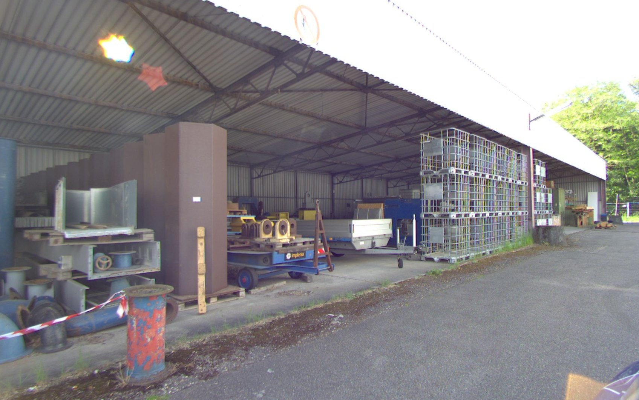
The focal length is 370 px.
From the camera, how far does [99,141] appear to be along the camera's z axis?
618 inches

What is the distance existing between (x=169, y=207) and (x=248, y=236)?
88.1 inches

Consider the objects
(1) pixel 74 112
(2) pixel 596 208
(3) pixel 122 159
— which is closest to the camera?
(3) pixel 122 159

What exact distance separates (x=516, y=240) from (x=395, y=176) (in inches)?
778

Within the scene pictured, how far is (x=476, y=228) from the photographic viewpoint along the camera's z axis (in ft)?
38.4

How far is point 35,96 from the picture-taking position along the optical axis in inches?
424

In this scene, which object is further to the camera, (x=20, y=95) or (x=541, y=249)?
(x=541, y=249)

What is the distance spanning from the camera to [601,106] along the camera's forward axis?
151ft

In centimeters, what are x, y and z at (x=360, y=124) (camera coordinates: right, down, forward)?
(180, -321, 1663)

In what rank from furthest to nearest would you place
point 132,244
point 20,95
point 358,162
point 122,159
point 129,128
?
1. point 358,162
2. point 129,128
3. point 20,95
4. point 122,159
5. point 132,244

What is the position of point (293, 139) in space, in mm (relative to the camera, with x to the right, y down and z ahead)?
(-1252, -2821, 17985)

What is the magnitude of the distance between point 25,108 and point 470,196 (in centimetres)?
1381

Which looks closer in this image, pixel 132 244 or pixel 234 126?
pixel 132 244

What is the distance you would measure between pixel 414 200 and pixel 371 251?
2752 mm

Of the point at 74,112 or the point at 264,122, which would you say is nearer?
the point at 74,112

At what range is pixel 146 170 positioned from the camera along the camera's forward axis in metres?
6.36

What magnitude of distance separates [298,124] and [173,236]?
36.0ft

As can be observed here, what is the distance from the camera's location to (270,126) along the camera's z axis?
15.8 m

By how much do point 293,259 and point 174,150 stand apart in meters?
2.73

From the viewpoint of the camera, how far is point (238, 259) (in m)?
6.42

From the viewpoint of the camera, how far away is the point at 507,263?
9.92m

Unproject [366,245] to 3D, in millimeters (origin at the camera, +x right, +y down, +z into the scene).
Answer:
(1197, 1101, 9484)

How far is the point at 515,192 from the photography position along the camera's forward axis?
14.2 metres
